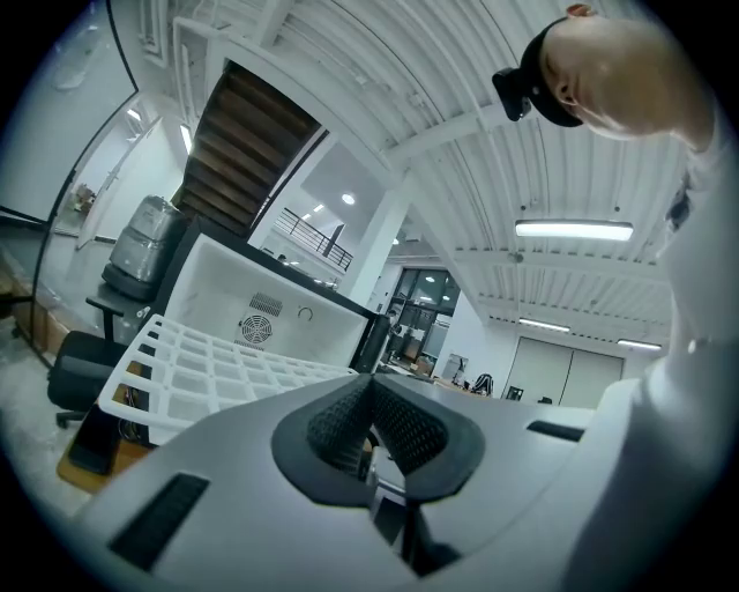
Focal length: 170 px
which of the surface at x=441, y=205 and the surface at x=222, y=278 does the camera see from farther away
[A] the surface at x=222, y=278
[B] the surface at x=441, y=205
[B] the surface at x=441, y=205
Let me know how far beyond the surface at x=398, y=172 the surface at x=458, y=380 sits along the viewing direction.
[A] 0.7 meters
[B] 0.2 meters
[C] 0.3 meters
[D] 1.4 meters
[D] 1.4 meters
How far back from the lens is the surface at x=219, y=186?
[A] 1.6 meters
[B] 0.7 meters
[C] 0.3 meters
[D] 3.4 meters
[A] 1.6 meters
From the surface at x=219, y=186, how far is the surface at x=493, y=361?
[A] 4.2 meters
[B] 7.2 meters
[B] 7.2 meters
